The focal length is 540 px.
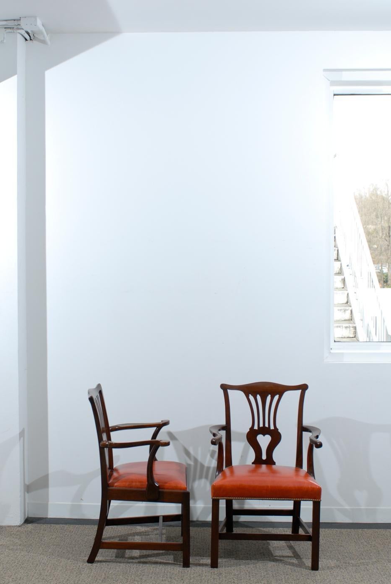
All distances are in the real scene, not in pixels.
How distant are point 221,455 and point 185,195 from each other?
65.3 inches

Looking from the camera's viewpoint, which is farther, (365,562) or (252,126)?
(252,126)

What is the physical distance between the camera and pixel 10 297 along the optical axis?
11.5 feet

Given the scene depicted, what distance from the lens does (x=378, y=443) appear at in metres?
3.59

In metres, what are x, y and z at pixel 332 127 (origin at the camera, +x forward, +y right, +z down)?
(3.75, 0.94, -1.13)

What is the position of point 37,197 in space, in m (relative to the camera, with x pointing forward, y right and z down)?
(3.64, -1.06, -0.63)

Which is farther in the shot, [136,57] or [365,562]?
[136,57]

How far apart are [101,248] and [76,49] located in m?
1.34

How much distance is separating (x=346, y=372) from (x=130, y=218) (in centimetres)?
175

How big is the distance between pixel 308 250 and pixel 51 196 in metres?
1.75

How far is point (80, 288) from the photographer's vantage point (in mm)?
3636

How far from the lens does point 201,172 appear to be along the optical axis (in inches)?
142

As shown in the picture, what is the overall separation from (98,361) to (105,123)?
5.19 ft

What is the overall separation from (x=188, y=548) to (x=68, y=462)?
1.10 m

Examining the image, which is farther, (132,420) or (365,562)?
(132,420)

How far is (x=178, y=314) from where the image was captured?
3615 mm

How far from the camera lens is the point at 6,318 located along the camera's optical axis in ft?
11.5

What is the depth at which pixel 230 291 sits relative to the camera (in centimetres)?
361

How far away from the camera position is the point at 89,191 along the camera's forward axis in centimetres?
362

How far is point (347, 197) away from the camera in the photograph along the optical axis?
3.78 meters

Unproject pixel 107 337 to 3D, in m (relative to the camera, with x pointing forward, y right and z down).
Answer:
(3.63, -0.59, 0.30)
